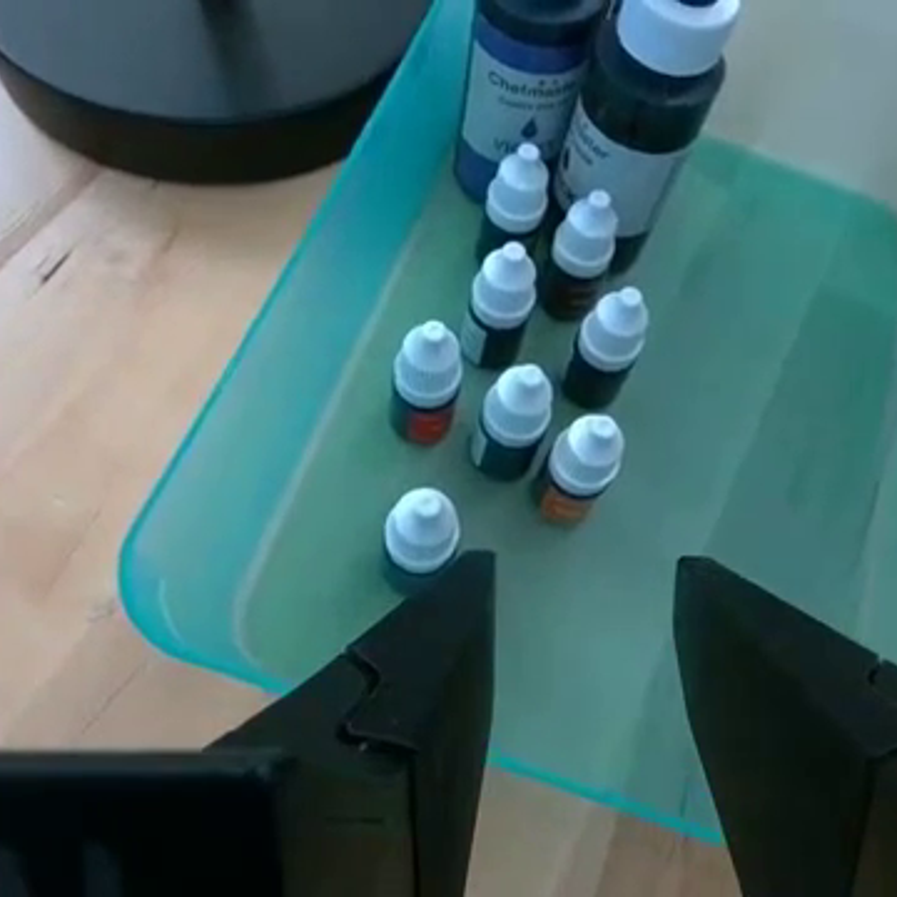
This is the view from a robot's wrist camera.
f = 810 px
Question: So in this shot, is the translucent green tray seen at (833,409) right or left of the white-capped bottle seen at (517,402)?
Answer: Right.

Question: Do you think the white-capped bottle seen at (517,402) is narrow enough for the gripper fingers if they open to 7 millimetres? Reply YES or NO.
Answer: NO.

